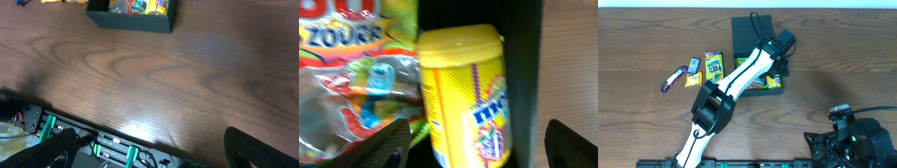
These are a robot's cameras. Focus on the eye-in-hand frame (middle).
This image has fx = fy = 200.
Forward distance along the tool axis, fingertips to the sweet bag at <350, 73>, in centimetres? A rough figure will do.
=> 4
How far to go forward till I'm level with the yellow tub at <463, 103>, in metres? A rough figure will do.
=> 0.02
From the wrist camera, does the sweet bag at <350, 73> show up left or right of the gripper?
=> left
